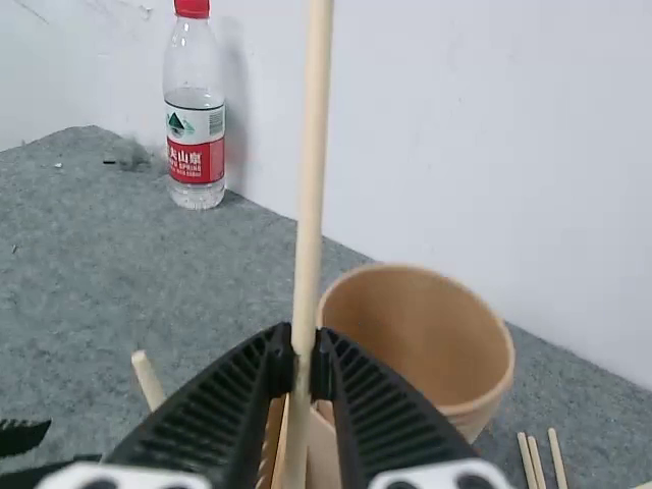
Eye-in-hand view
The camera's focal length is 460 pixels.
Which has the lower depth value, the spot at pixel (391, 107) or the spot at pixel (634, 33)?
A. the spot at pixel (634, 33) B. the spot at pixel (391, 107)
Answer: A
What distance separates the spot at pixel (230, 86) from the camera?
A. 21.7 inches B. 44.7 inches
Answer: A
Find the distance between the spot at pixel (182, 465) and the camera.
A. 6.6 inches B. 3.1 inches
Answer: B
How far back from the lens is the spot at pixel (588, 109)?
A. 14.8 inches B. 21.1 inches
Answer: A
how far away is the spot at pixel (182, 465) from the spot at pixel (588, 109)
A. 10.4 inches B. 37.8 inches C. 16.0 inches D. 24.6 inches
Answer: C
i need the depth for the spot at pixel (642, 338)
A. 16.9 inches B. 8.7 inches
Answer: A
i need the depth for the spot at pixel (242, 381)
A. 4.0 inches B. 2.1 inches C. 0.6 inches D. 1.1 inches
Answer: A
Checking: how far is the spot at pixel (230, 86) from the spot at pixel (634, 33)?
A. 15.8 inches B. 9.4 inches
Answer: A
